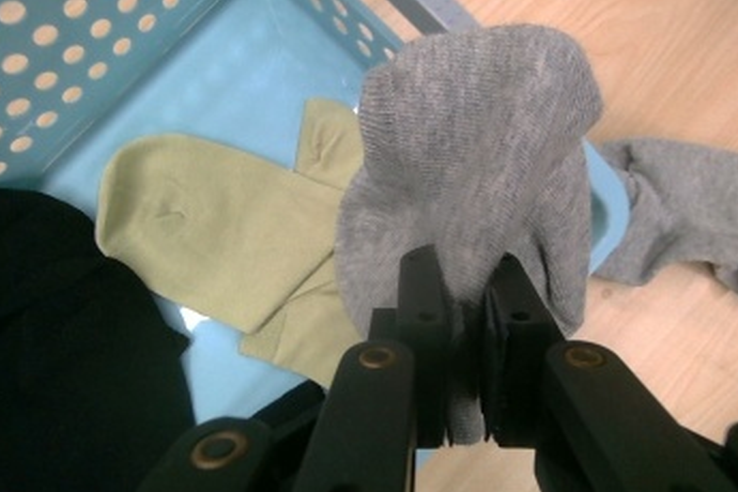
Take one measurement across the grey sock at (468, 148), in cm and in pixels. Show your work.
Actual size ≈ 5.5 cm
Edges: (468, 33), (468, 319)
Apparent size = 319 - 33 = 286 px
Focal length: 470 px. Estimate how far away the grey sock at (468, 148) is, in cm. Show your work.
Depth = focal length × actual size / apparent size = 470 × 5.5 / 286 = 9.0 cm
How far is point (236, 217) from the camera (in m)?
0.223
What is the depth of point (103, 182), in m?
0.204
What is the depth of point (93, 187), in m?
0.222
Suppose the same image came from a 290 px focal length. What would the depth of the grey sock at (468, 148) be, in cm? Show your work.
Depth = focal length × actual size / apparent size = 290 × 5.5 / 286 = 5.6 cm
